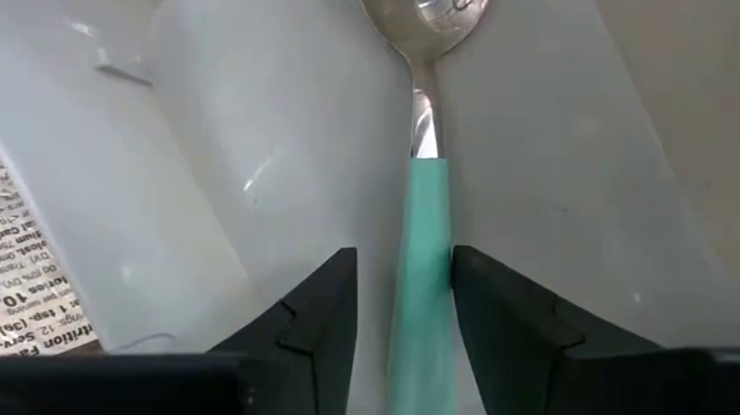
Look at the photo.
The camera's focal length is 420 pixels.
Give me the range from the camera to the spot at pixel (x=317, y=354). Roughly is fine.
0.06 meters
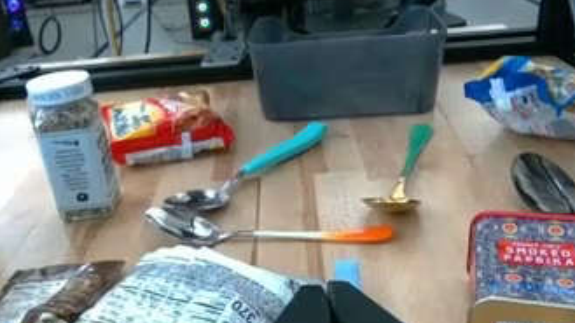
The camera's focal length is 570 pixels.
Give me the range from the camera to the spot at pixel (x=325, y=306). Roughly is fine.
0.09 meters
